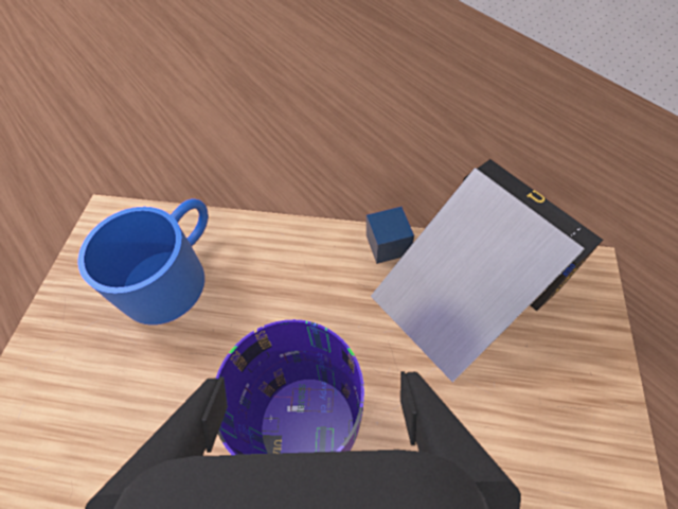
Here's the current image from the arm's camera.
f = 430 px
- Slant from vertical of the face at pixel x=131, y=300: 0 deg
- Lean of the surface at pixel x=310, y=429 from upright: 90 deg
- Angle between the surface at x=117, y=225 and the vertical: 0 deg
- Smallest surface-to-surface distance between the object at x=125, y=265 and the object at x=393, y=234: 0.160 m
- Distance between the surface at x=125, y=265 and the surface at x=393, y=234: 0.269 m
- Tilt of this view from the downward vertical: 32 deg
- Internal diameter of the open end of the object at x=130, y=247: 0.079 m
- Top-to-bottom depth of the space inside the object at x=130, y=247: 0.070 m
